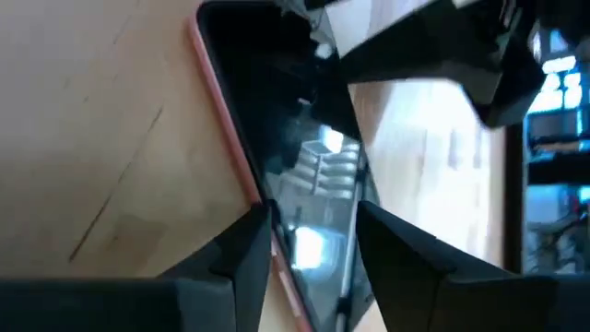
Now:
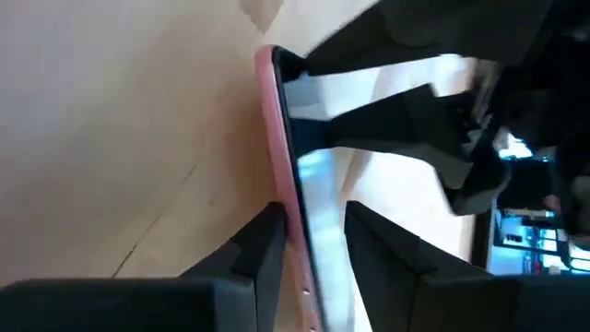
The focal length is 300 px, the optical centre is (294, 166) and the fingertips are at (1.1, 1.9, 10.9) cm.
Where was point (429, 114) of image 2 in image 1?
[451, 28]
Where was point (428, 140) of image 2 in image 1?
[451, 56]
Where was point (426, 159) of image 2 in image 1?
[451, 76]
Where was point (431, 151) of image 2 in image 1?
[456, 67]
